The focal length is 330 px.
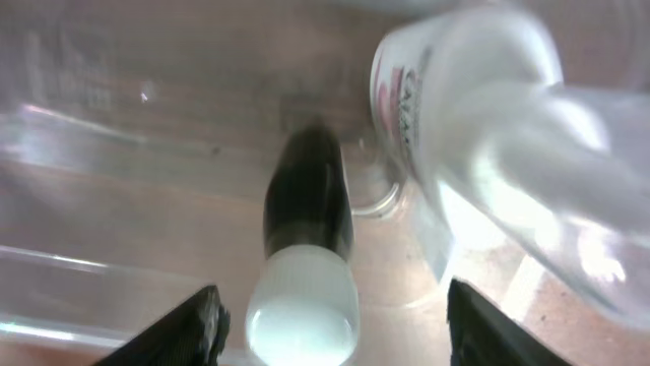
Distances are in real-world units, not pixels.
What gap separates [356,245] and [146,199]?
133mm

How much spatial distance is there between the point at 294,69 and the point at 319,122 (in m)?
0.03

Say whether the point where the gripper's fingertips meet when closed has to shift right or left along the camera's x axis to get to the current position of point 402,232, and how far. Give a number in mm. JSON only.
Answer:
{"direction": "right", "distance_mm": 51}

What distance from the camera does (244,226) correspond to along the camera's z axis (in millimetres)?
206

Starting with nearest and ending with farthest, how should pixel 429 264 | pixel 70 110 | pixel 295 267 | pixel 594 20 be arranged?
pixel 295 267, pixel 594 20, pixel 70 110, pixel 429 264

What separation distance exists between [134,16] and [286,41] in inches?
3.02

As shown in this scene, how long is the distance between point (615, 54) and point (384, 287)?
18.2 centimetres

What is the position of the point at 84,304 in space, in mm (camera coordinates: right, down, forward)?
(-169, 88, 233)

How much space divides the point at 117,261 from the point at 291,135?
148mm

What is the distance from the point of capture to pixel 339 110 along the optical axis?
17.8 centimetres

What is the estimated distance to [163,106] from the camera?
0.587ft

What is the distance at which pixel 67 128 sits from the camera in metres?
0.18

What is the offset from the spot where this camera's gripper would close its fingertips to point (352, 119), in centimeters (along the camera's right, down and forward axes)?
(1.7, -6.9, 8.5)

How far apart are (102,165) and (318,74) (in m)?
0.14

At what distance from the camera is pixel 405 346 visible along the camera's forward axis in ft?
0.80

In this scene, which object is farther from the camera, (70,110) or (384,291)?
(384,291)

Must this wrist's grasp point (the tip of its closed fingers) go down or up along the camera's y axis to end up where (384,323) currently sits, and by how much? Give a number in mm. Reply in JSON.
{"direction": "down", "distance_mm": 66}

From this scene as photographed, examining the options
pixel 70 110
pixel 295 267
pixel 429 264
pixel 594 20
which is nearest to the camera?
pixel 295 267

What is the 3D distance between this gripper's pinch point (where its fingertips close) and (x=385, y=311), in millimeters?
153

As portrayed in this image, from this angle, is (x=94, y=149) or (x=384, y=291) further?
(x=384, y=291)

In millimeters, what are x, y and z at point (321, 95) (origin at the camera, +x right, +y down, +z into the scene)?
(0, -46, 175)

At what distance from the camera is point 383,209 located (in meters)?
0.20

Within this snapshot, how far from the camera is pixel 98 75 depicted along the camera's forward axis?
174mm

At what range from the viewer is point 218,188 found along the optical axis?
0.20m

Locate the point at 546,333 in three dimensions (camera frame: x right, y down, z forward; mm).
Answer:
(163, 110, 236)

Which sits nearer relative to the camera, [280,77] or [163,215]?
[280,77]

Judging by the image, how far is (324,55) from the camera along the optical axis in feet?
0.55
